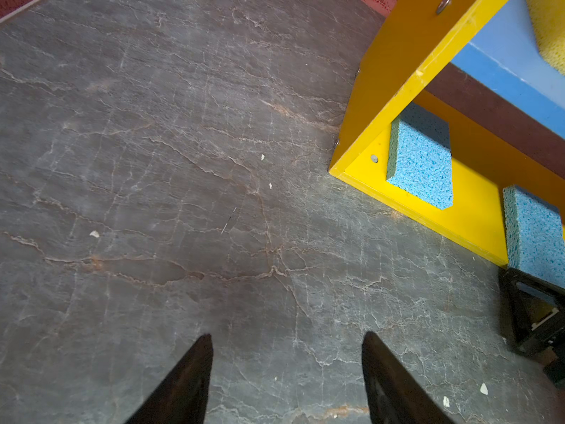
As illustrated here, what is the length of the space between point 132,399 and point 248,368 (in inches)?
2.76

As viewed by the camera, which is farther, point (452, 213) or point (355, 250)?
point (452, 213)

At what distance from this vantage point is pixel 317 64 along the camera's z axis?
30.9 centimetres

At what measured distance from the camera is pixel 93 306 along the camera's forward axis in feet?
0.513

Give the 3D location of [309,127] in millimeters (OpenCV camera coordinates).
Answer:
(31, -88, 266)

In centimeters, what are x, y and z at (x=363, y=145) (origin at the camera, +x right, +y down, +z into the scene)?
(7.1, -5.4, 20.5)

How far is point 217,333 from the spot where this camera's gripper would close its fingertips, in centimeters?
9.5

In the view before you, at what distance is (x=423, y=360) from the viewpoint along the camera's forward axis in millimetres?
211

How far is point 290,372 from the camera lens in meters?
0.176

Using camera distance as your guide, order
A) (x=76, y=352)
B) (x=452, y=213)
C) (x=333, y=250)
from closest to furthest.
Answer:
(x=76, y=352)
(x=333, y=250)
(x=452, y=213)

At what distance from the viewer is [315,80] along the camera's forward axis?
0.297 m

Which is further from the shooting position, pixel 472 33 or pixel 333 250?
pixel 333 250

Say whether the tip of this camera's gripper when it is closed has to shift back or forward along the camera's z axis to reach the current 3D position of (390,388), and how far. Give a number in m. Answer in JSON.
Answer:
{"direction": "back", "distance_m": 0.025}

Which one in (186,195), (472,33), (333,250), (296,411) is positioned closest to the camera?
(472,33)

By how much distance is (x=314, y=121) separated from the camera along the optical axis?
0.891 feet

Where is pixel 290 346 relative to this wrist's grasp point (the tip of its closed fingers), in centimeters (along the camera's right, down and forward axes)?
(0.5, 4.5, 8.8)

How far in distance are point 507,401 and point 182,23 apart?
0.485m

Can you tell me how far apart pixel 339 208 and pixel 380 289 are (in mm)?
81

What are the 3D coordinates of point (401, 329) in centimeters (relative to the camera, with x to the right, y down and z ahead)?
(10.8, 9.9, 21.5)

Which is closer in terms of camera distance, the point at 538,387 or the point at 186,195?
the point at 186,195

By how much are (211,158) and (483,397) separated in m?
0.321

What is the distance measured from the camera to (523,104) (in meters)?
0.139

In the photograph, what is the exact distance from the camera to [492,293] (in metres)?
0.263

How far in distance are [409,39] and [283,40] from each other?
17.6cm

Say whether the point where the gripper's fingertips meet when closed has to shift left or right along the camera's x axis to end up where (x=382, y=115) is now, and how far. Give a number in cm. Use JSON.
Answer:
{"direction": "right", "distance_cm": 7.4}

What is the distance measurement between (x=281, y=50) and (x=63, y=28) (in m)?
0.214

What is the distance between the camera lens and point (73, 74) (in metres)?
0.206
